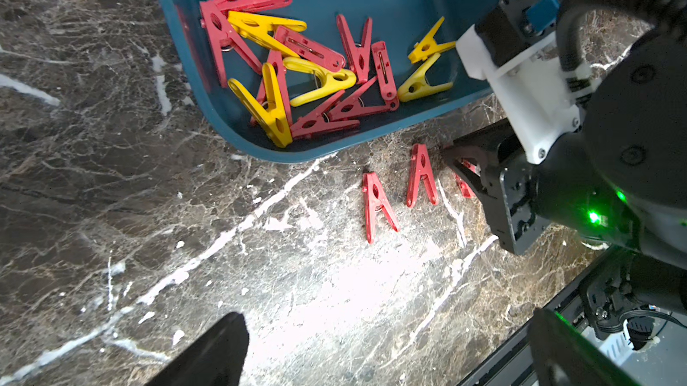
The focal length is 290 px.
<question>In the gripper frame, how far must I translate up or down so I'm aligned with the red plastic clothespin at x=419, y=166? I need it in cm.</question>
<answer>down: 3.9cm</answer>
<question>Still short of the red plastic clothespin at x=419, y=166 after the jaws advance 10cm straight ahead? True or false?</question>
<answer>true</answer>
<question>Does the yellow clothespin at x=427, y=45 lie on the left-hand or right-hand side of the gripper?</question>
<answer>right</answer>
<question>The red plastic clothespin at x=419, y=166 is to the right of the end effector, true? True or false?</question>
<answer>true</answer>
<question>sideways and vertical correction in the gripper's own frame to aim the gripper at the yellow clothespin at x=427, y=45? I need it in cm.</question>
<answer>right: 4.1cm; up: 5.2cm</answer>
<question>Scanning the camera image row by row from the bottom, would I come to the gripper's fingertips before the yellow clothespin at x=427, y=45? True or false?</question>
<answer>true</answer>
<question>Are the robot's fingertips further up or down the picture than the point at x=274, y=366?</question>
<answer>up</answer>
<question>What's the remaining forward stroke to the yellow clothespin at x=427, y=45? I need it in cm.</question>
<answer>23.0cm</answer>
